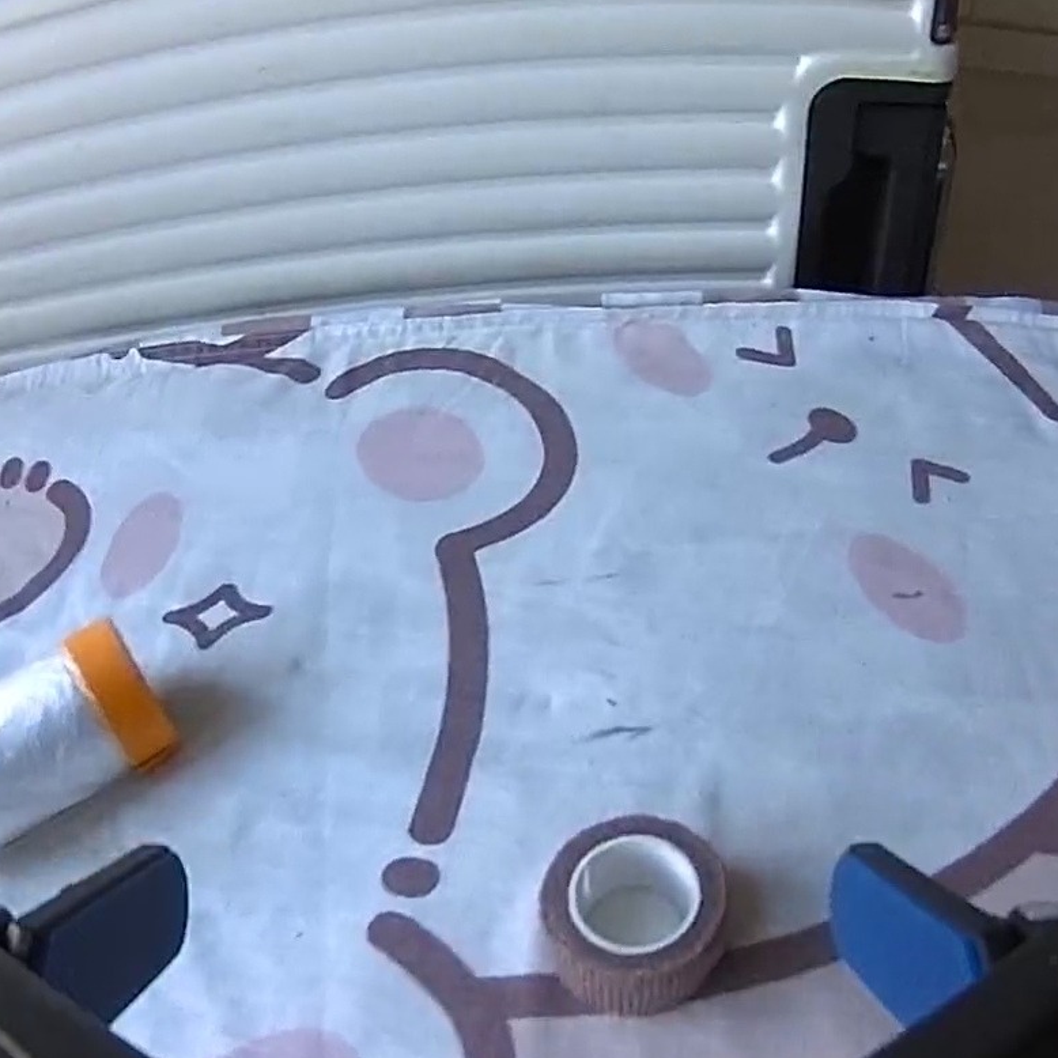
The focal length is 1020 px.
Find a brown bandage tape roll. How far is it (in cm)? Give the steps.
Location: (635, 896)
Endpoints: (541, 915), (725, 915)
Size in the image = 725 − 541 = 184 px
Physical size ≈ 4.1 cm
Depth = focal length × physical size / size in the image = 1020 × 4.1 / 184 = 22.7 cm
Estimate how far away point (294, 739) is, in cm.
28.9
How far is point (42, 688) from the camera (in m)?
0.259
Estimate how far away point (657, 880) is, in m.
0.227
